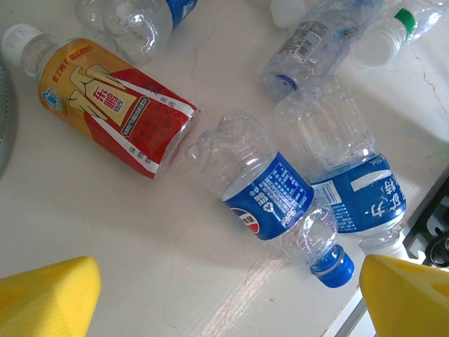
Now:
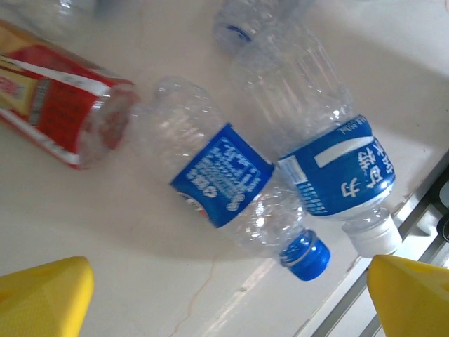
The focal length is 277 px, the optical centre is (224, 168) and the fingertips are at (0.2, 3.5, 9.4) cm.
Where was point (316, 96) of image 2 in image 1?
[353, 135]
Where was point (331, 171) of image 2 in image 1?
[364, 195]
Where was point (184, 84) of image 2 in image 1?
[248, 116]
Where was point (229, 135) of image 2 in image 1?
[282, 160]
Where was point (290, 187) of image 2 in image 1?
[327, 206]
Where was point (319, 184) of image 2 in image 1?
[352, 205]
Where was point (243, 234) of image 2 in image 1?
[289, 245]
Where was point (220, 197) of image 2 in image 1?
[277, 211]
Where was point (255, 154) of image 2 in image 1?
[300, 178]
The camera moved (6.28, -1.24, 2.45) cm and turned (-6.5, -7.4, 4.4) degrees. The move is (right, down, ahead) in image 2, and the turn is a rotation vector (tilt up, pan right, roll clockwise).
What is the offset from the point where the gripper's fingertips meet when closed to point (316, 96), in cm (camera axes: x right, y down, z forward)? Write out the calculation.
In image 1: (353, 135)
Lens distortion: small
Without the rotation = (353, 135) rotated by (6.5, 7.4, -4.4) degrees = (399, 87)
Disparity in x = 399 − 316 = 83 px
Pixels from centre = 399 − 224 = 175 px
Depth = (focal length × move right − pixels from centre × move ahead) / disparity = (277 × 6.28 − 175 × 2.45) / 83 = (1739.56 − 428.75) / 83 = 1310.81 / 83 = 15.8 cm
Right of the camera = (x − centre x) × depth / focal length = (316 − 224) × 15.8 / 277 = 5.2 cm
Down from the camera = (y − centre y) × depth / focal length = (96 − 168) × 15.8 / 277 = -4.1 cm
Offset = (right, down, depth) − fingertips = (5.2, -4.1, 15.8) − (0.2, 3.5, 9.4) = (5.0, -7.6, 6.4) cm
Between the fingers? no
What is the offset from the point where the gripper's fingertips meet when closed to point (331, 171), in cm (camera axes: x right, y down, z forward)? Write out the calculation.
In image 1: (364, 195)
Lens distortion: small
Without the rotation = (364, 195) rotated by (6.5, 7.4, -4.4) degrees = (412, 151)
Disparity in x = 412 − 331 = 81 px
Pixels from centre = 412 − 224 = 188 px
Depth = (focal length × move right − pixels from centre × move ahead) / disparity = (277 × 6.28 − 188 × 2.45) / 81 = (1739.56 − 460.6) / 81 = 1278.96 / 81 = 15.8 cm
Right of the camera = (x − centre x) × depth / focal length = (331 − 224) × 15.8 / 277 = 6.1 cm
Down from the camera = (y − centre y) × depth / focal length = (171 − 168) × 15.8 / 277 = 0.2 cm
Offset = (right, down, depth) − fingertips = (6.1, 0.2, 15.8) − (0.2, 3.5, 9.4) = (5.9, -3.3, 6.4) cm
Between the fingers? no
